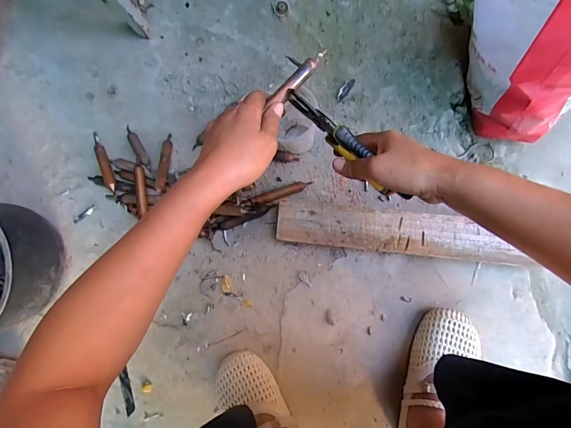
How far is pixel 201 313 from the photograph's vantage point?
0.601 metres

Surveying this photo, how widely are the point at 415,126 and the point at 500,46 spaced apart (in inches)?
6.90

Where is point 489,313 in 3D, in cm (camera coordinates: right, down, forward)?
(35.2, 17.1, 57.0)

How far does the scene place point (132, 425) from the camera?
0.586 metres

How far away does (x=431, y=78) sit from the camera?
604 mm

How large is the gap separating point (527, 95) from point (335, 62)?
0.313 m

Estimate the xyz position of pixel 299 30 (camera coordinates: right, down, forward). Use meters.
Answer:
(0.027, -0.347, 0.624)

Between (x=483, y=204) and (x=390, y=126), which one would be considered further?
(x=390, y=126)

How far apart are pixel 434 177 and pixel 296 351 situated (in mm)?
407

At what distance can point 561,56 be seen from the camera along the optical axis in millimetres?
403

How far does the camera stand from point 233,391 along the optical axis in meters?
0.541

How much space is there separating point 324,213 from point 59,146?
1.712 ft

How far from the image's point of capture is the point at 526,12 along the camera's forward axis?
0.378 m

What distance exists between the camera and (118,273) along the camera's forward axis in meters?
0.265

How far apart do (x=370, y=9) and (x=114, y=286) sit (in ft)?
2.097

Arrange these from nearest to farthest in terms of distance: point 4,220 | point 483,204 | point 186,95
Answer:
point 483,204 → point 4,220 → point 186,95

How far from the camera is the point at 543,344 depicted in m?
0.566

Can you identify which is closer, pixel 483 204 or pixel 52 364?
pixel 52 364

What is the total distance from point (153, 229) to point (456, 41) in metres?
0.648

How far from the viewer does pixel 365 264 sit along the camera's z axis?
1.916ft

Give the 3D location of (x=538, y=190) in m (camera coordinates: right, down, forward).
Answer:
(0.210, -0.020, 0.274)

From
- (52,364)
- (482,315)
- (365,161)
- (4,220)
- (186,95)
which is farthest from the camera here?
(186,95)
